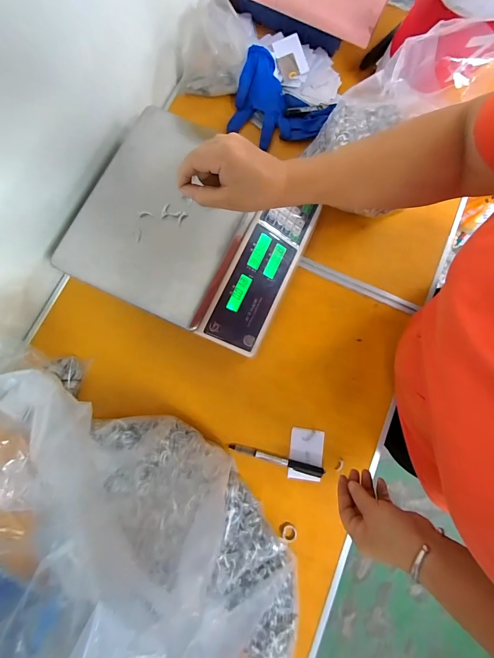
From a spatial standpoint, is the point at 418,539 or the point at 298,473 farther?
the point at 298,473

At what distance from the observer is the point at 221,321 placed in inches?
18.81

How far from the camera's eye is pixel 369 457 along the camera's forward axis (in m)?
0.508

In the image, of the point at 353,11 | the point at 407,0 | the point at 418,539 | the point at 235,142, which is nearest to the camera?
the point at 235,142

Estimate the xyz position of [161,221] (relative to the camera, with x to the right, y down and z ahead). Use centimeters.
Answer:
(-12.1, -16.1, 44.8)

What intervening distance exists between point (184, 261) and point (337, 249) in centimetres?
26.9

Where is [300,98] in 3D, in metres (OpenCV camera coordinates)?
(0.104, -0.453, 0.537)

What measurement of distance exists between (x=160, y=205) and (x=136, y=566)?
45.6 centimetres

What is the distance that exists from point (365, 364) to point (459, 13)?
0.518 m

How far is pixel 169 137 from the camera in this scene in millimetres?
457

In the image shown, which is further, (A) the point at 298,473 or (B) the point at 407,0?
(B) the point at 407,0

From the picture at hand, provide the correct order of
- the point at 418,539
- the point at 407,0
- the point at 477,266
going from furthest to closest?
the point at 407,0 > the point at 418,539 > the point at 477,266

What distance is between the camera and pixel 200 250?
449mm

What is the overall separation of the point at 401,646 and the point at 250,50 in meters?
1.788

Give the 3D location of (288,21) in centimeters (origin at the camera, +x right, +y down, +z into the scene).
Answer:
(7.4, -56.0, 48.2)

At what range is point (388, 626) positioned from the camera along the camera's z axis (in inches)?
47.29

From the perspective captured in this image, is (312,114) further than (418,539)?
Yes

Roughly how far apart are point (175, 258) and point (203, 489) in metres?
0.325

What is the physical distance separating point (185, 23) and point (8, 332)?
58.8 cm

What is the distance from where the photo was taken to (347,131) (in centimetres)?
42.1

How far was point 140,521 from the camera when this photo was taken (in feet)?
1.459

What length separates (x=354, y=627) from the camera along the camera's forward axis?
1.188 metres

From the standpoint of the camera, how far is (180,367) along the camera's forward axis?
0.563m
